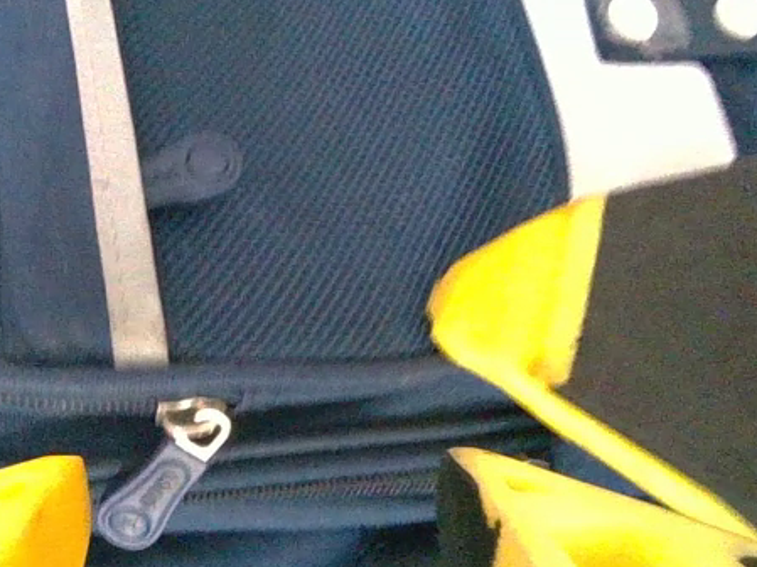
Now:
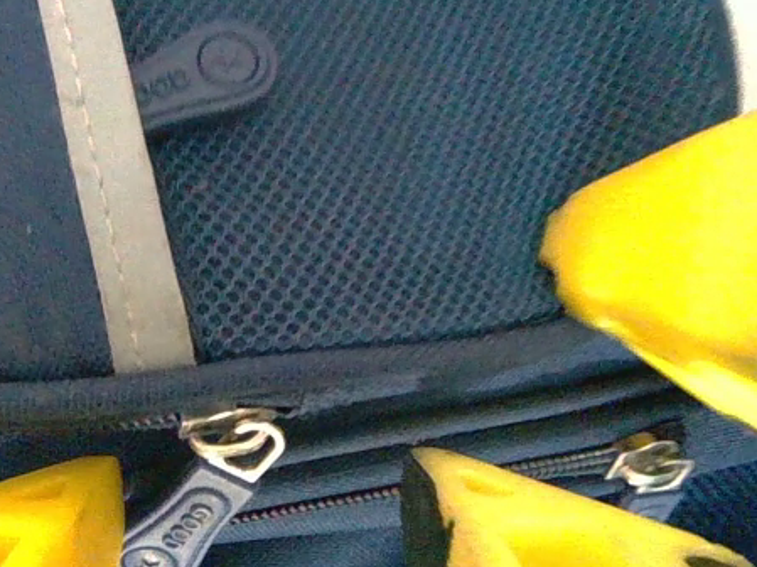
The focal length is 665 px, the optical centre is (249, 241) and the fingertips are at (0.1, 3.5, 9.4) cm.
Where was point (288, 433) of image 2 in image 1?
[236, 420]
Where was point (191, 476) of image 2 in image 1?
[162, 450]
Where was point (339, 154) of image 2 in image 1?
[282, 231]
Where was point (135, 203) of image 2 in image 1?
[137, 253]
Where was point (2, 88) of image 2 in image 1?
[55, 175]
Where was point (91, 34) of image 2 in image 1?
[116, 140]
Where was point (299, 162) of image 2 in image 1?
[252, 235]
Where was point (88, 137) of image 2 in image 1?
[109, 209]
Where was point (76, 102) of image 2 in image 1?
[103, 185]
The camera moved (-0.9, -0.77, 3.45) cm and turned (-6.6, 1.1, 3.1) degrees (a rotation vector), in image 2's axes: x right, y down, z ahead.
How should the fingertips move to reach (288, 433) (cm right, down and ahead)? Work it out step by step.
Match in image 1: (236, 420)
Lens distortion: small
Corrected for the turn = (236, 420) rotated by (6.6, -1.1, -3.1) degrees = (231, 341)
Shift in y = 341 - 433 = -92 px
Pixels from centre = 341 - 241 = 100 px
Depth = (focal length * move down - pixels from centre * move ahead) / shift = (665 * (-0.77) - 100 * 3.45) / (-92) = (-512.05 - 345) / (-92) = -857.05 / (-92) = 9.3 cm
Right of the camera = (x - centre x) * depth / focal length = (288 - 249) * 9.3 / 665 = 0.5 cm
Down from the camera = (y - centre y) * depth / focal length = (433 - 241) * 9.3 / 665 = 2.7 cm
From the fingertips = (right, down, depth) - fingertips = (0.5, 2.7, 9.3) - (0.1, 3.5, 9.4) = (0.4, -0.8, -0.1) cm
If I closed now, would that point be between the fingertips? yes
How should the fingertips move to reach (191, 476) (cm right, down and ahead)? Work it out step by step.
Match in image 1: (162, 450)
Lens distortion: small
Corrected for the turn = (162, 450) rotated by (6.6, -1.1, -3.1) degrees = (161, 373)
Shift in y = 373 - 476 = -103 px
Pixels from centre = 373 - 241 = 132 px
Depth = (focal length * move down - pixels from centre * move ahead) / shift = (665 * (-0.77) - 132 * 3.45) / (-103) = (-512.05 - 455.4) / (-103) = -967.45 / (-103) = 9.4 cm
Right of the camera = (x - centre x) * depth / focal length = (191 - 249) * 9.4 / 665 = -0.8 cm
Down from the camera = (y - centre y) * depth / focal length = (476 - 241) * 9.4 / 665 = 3.3 cm
From the fingertips = (right, down, depth) - fingertips = (-0.8, 3.3, 9.4) - (0.1, 3.5, 9.4) = (-0.9, -0.2, 0.0) cm
If I closed now, would that point be between the fingertips? yes
